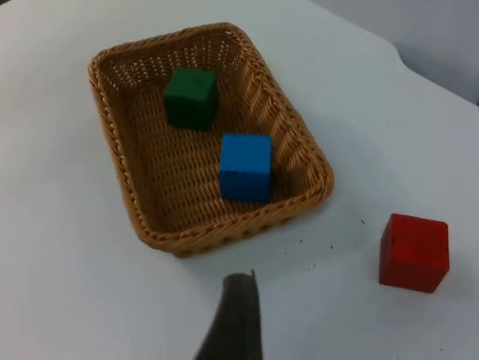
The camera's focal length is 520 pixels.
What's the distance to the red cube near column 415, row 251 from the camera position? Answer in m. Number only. 0.453
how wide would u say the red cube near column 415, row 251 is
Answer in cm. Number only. 6.1
